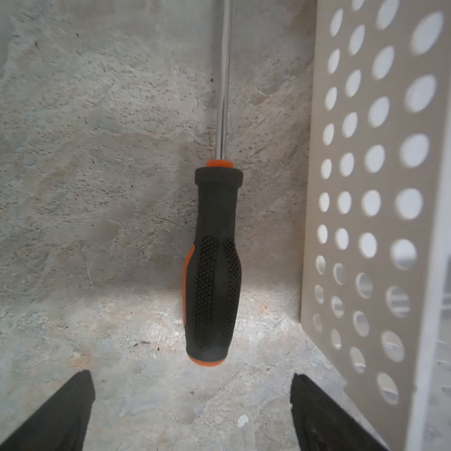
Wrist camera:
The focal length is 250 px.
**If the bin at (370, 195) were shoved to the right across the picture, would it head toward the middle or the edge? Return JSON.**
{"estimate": "the edge"}

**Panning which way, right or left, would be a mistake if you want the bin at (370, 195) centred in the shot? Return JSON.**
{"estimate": "left"}

